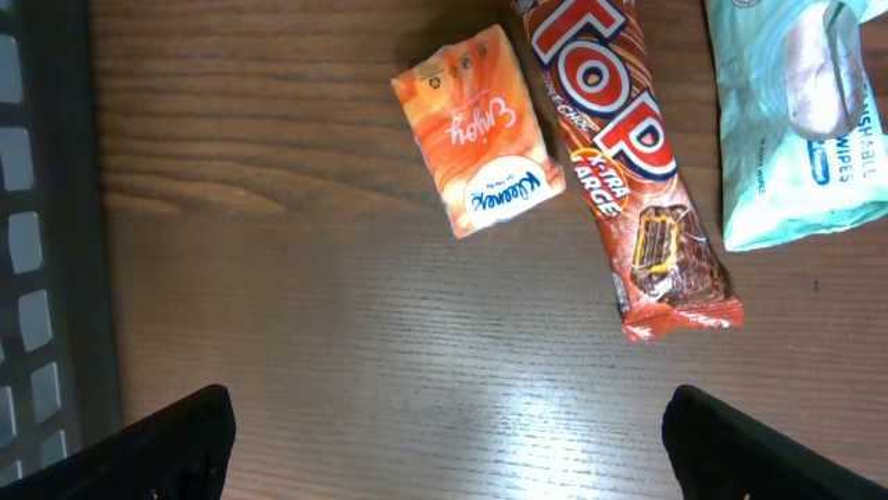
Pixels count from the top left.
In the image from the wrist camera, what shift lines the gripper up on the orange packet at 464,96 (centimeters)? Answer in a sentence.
Aiming the tool tip at the orange packet at 464,96 without moving forward requires 0.7 cm right and 4.8 cm up.
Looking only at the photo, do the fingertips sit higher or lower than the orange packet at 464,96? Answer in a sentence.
The fingertips are lower in the photo.
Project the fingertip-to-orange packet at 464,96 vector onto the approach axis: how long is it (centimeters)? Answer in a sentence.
Moving straight along its axis, the tool tip reaches the level of the orange packet at 464,96 after 12.1 cm.
